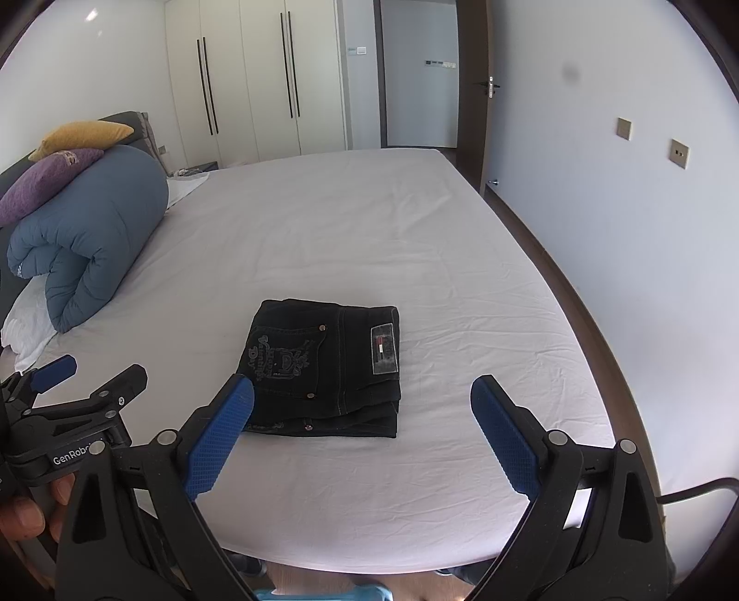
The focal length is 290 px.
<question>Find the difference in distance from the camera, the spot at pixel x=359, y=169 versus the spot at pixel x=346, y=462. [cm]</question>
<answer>87.9 cm</answer>
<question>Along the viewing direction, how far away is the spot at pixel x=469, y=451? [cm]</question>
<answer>34.7 cm</answer>
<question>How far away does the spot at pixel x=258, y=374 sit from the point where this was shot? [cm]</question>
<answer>44.3 cm</answer>
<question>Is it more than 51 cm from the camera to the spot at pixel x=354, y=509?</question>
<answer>nope</answer>
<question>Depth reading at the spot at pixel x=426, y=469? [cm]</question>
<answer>33.4 cm</answer>
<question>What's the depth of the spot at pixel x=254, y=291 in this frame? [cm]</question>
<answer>62.4 cm</answer>
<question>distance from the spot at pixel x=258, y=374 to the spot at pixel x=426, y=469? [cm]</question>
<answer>30.2 cm</answer>
